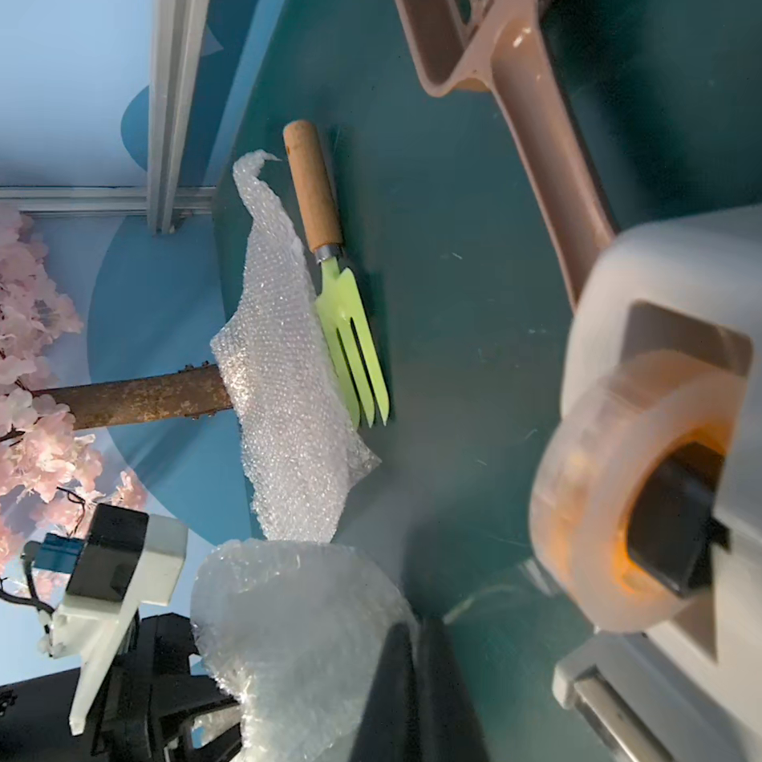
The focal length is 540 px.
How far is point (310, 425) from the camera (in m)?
0.454
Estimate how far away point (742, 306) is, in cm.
8.1
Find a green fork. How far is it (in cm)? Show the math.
Pixel: (342, 313)
Edges: (290, 123), (372, 424)
Size in the image = sqrt((372 - 290)**2 + (424 - 123)**2) = 312 px
Real size ~ 18.8 cm
Distance = focal length * real size / size in the image = 540 * 18.8 / 312 = 32.5 cm
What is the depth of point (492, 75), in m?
0.156
